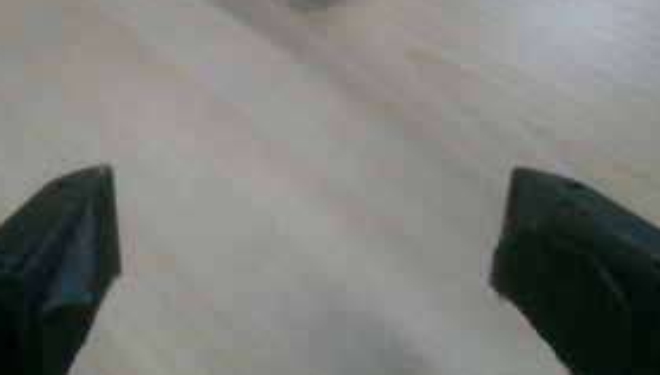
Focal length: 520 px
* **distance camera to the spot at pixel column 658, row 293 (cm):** 7
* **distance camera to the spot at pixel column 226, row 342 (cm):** 15
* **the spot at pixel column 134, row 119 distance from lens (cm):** 18
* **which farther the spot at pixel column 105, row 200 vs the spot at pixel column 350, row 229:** spot at pixel column 350, row 229
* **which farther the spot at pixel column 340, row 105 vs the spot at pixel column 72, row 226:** spot at pixel column 340, row 105
